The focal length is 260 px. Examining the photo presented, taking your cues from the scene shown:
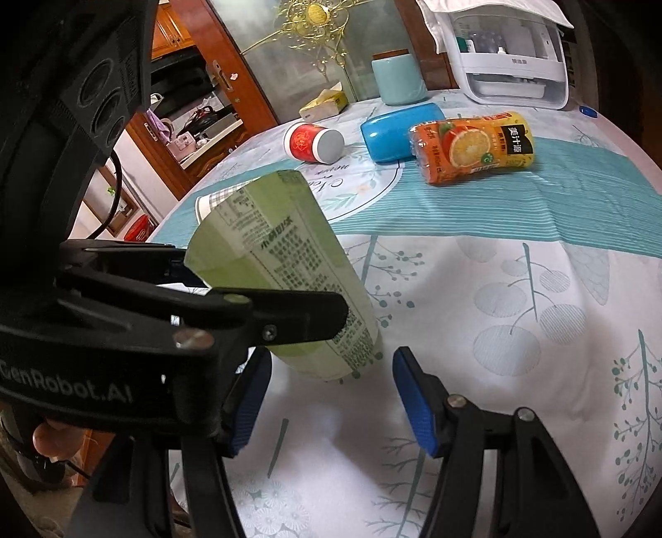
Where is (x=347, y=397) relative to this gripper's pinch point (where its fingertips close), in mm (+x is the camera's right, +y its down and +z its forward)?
(8, 29, 8)

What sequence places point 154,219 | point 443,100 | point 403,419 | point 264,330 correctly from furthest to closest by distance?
point 154,219
point 443,100
point 403,419
point 264,330

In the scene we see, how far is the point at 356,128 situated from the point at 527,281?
1.387 feet

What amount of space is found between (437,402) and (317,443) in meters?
0.083

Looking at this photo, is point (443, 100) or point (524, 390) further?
point (443, 100)

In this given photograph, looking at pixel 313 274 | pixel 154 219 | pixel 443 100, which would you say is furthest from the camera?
pixel 154 219

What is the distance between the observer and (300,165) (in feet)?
1.262

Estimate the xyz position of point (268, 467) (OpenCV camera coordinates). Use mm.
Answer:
(-39, 112, 123)

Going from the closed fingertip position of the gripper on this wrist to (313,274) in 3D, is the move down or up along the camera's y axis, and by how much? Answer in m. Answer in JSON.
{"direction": "up", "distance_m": 0.041}

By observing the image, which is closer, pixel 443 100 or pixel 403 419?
pixel 403 419

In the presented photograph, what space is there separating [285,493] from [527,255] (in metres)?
0.226

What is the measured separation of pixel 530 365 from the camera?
10.4 centimetres

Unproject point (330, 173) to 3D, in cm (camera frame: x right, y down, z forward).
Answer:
(-0.1, -15.2, 32.0)

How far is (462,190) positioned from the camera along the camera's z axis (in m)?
0.208

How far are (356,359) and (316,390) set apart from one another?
3.6 centimetres

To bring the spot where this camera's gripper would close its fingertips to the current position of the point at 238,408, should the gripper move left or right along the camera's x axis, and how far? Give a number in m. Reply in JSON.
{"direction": "left", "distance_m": 0.033}

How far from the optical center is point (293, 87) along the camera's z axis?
638mm

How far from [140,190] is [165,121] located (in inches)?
19.86

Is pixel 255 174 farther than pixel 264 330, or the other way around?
pixel 255 174

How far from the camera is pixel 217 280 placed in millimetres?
85

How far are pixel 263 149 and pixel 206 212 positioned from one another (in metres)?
0.407

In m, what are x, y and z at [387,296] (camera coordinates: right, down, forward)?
(0.039, 0.008, 0.171)

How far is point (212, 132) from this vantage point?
140.3cm

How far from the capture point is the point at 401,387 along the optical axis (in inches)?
4.12

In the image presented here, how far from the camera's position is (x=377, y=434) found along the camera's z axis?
11.7cm

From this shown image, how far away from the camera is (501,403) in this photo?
0.100 metres

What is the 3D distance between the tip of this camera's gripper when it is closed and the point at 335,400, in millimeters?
33
